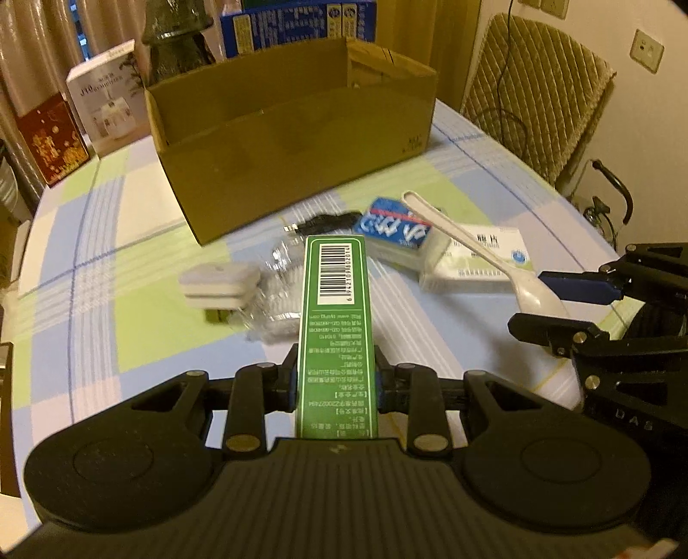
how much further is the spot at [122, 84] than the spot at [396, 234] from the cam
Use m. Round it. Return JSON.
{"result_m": 0.07}

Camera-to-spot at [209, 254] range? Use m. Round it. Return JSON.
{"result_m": 0.32}

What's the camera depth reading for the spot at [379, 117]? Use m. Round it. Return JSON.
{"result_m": 0.33}

